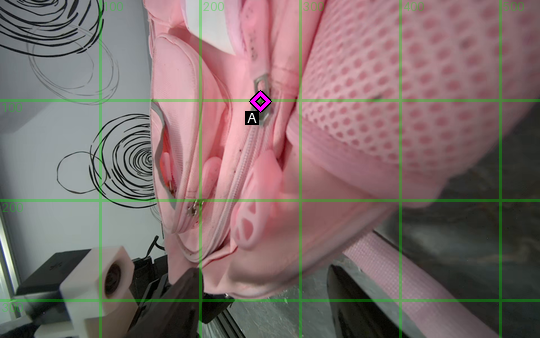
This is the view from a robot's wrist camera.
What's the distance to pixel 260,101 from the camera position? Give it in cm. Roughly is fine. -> 8 centimeters
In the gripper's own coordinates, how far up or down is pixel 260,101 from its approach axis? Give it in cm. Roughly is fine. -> 8 centimeters up
